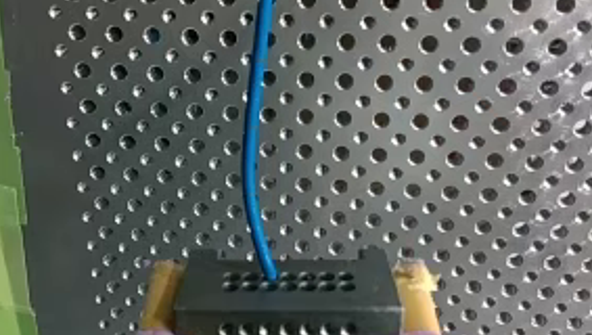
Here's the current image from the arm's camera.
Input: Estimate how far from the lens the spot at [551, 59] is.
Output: About 30.9 centimetres.
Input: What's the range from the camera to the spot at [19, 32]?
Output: About 33.1 centimetres.
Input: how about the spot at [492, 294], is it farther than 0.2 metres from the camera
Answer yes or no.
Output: Yes.
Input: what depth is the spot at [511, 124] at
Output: About 32.4 centimetres.
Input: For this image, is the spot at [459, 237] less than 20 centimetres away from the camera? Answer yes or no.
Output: No.
